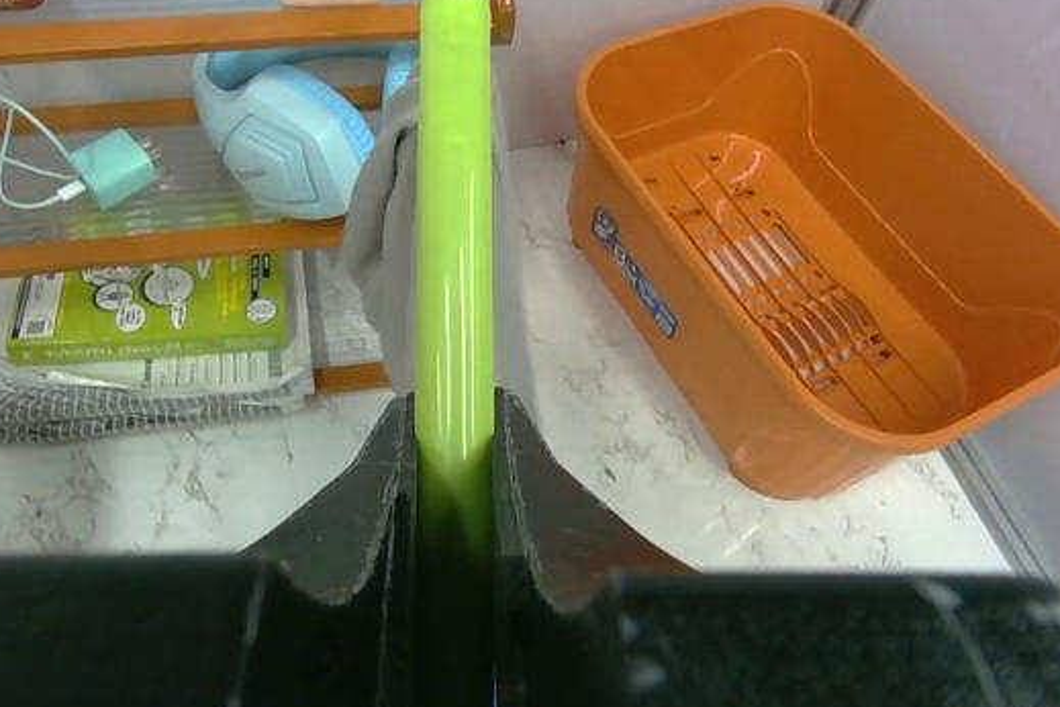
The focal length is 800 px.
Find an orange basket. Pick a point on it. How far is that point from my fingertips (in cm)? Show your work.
Where the fingertips would meet: at (460, 416), depth ≈ 14.9 cm
Orange basket: at (787, 415), depth ≈ 51.6 cm
Ahead = object depth − fingertip depth = 51.6 − 14.9 = 36.7 cm
Right of the fingertips ≈ 20.7 cm
Down from the fingertips ≈ 4.6 cm
Distance = √(ahead² + right² + down²) = √(36.7² + 20.7² + 4.6²) = 42.4 cm
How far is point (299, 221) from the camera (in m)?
0.538
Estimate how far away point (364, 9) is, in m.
0.451
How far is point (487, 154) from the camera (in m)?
0.124
